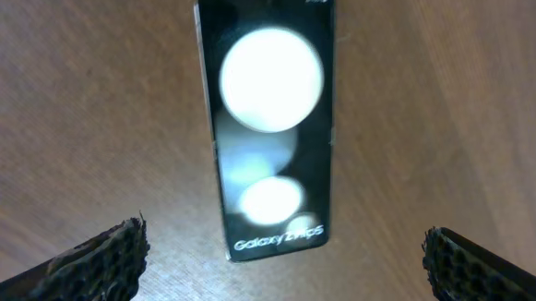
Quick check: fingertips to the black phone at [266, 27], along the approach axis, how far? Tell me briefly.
About 92 millimetres along the axis.

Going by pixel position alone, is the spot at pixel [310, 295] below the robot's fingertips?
Yes.

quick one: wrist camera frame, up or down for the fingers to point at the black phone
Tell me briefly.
The answer is up.

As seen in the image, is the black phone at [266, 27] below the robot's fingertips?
No.

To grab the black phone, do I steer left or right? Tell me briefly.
It's left for the black phone.

